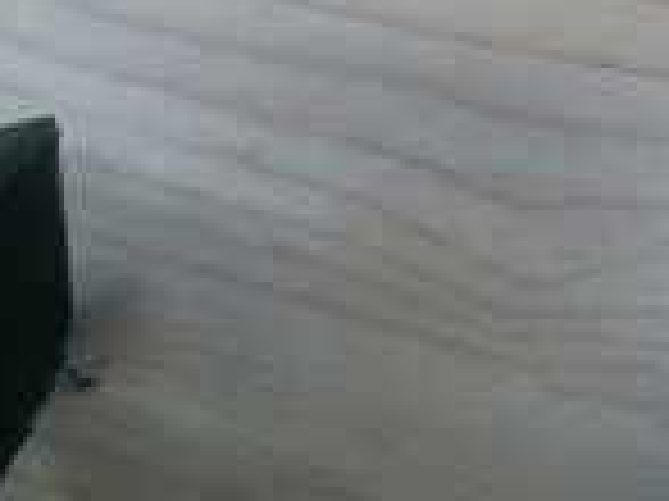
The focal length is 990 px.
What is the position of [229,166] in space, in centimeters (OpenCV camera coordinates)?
(-1.1, -0.9, 10.9)

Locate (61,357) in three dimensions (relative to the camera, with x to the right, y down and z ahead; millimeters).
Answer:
(-27, 10, 100)

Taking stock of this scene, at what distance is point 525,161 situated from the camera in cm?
10.8

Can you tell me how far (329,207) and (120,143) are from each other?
0.081 feet

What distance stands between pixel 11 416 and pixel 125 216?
0.032 m

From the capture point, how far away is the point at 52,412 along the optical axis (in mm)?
100

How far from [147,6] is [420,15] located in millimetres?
33

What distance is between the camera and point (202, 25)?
0.381 ft

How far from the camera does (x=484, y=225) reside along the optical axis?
0.346 ft

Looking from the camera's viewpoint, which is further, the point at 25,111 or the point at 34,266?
the point at 25,111

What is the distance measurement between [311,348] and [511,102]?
0.036 m

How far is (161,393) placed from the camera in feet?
0.329

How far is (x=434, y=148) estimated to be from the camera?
0.358 ft

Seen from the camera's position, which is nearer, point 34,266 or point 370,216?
point 34,266

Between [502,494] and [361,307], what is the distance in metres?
0.023

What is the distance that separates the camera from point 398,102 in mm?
111

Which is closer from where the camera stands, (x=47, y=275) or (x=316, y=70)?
(x=47, y=275)

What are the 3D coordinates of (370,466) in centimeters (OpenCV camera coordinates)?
(0.4, 2.0, 9.7)

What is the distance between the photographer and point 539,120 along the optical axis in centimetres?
11.0

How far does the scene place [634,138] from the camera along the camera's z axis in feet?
0.356

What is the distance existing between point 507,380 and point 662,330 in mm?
17
